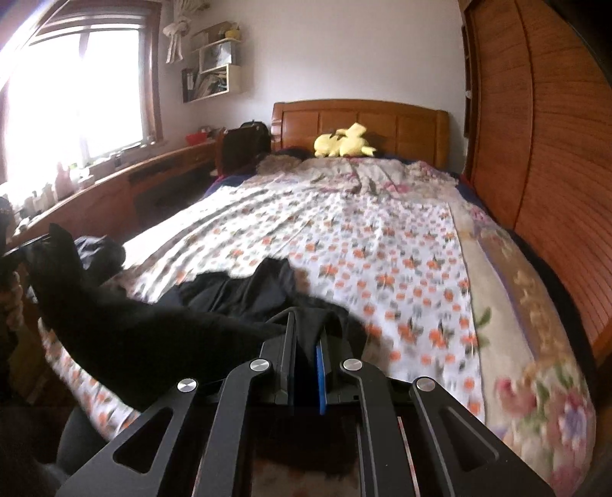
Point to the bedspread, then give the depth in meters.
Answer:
[255, 245], 0.688 meters

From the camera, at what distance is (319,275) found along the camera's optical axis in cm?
55.5

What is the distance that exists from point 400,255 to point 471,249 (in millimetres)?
221

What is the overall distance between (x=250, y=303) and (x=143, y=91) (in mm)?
2192

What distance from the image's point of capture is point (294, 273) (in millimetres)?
566

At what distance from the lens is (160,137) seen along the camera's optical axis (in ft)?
5.14

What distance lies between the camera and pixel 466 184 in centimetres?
116.8

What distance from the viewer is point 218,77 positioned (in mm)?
1537

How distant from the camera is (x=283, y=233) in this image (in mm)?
746

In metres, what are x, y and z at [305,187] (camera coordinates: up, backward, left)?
(0.370, -1.157, 0.007)

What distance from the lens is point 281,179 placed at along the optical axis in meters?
1.34

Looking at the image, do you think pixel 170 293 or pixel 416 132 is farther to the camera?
pixel 416 132

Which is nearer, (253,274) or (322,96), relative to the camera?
(253,274)

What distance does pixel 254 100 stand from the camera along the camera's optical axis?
69.65 inches

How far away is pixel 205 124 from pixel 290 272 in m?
2.31

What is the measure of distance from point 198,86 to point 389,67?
171.2 cm

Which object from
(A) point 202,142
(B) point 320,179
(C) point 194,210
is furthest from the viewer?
(A) point 202,142

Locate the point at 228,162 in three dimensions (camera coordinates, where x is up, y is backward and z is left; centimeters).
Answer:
(63.2, -136.4, 50.6)
